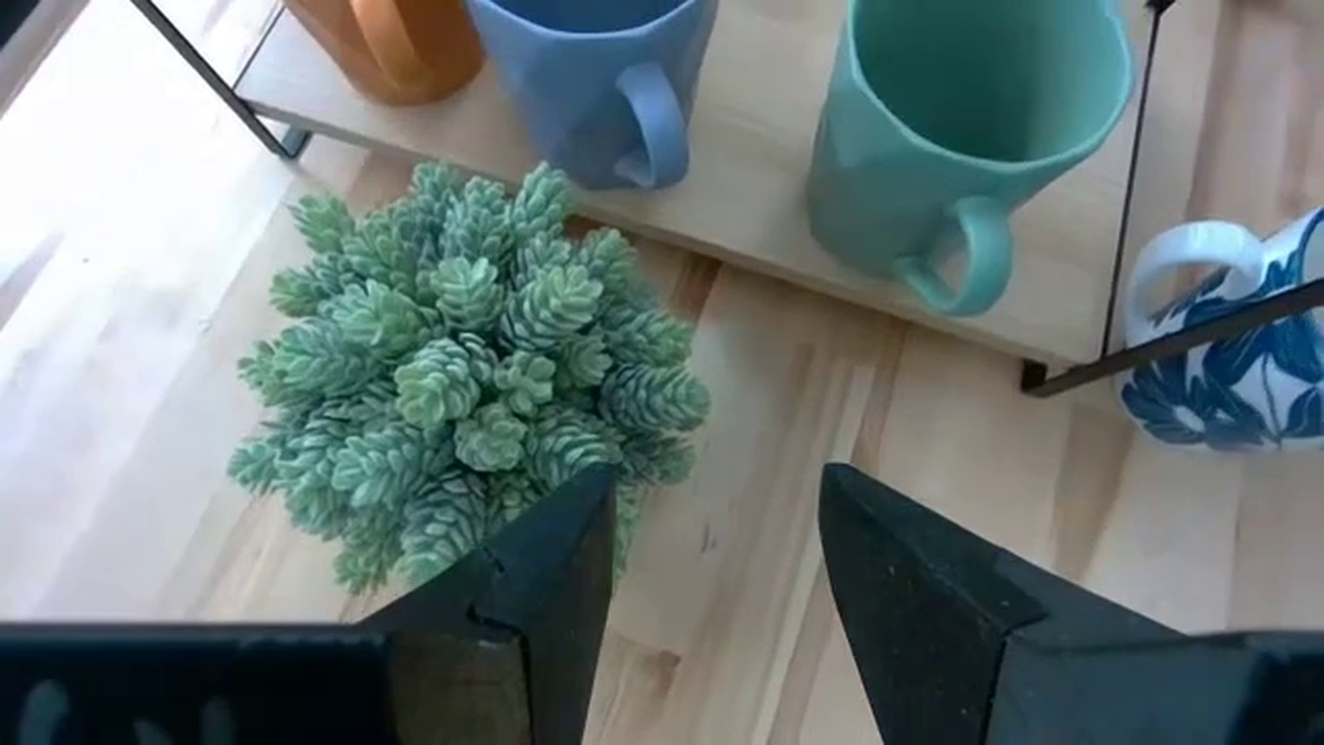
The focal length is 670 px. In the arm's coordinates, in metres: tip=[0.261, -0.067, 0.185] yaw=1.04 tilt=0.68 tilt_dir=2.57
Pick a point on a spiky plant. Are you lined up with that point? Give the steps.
Spiky plant: at (466, 363)
Spot straight below the gripper: (677, 566)
Gap right in the image ≈ -0.061 m
Gap up in the image ≈ 0.043 m
Image right, in the arm's axes = (cos(yaw), sin(yaw)) = (cos(1.04), sin(1.04)) = (0.506, 0.862)
Image up, in the arm's axes = (-sin(yaw), cos(yaw)) = (-0.862, 0.506)
Move = gap right * image right + gap up * image up = -0.061 * (0.506, 0.862) + 0.043 * (-0.862, 0.506) = (-0.068, -0.031) m
New position = tip + move = (0.261, -0.067) + (-0.068, -0.031) = (0.193, -0.098) m
Distance to move = sqrt((-0.068)^2 + (-0.031)^2) = 0.075 m
Lined up (within 0.02 m)? 0.075 >= 0.02, so no
